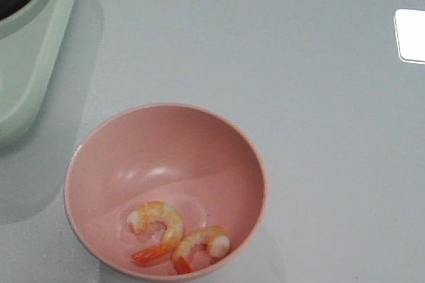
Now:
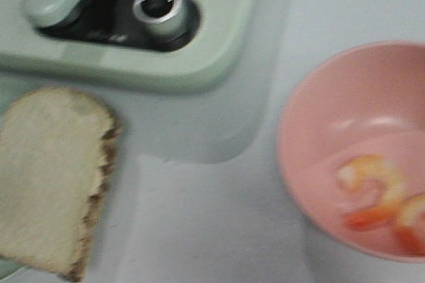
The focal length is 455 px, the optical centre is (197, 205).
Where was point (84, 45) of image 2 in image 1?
out of view
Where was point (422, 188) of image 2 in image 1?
[197, 226]
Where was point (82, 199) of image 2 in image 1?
out of view
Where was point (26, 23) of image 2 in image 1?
out of view
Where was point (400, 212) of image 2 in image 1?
[178, 245]
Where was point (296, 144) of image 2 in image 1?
[84, 192]
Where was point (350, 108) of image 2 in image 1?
[133, 163]
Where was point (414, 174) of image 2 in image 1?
[190, 215]
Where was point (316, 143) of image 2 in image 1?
[106, 193]
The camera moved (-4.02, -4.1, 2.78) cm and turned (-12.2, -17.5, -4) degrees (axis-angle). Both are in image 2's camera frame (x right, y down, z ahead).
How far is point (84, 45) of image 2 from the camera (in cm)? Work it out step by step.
Same point in image 1: out of view, so can't triangulate
Depth ≈ 33.0 cm
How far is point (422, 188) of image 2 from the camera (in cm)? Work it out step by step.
Same point in image 1: (197, 226)
Lens distortion: small
Without the rotation = (197, 226) rotated by (12.2, 17.5, 4) degrees = (344, 131)
Disparity in x = 344 - 422 = -78 px
Pixels from centre = 344 - 197 = 147 px
Depth = (focal length · move right - pixels from centre · move ahead) / disparity = (455 · (-4.02) - 147 · 2.78) / (-78) = (-1829.1 - 408.66) / (-78) = -2237.76 / (-78) = 28.7 cm
